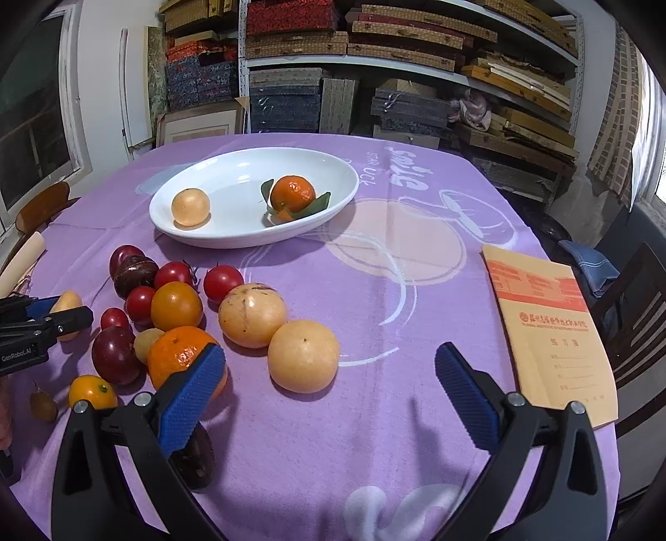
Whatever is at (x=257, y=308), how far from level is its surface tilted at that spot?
31 deg
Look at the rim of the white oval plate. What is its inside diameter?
24.8 cm
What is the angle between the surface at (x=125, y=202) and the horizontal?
0 deg
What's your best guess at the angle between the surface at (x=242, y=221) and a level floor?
1 deg
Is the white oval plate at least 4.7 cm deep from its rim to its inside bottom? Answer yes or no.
No
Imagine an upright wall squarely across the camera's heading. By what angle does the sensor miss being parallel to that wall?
42 deg
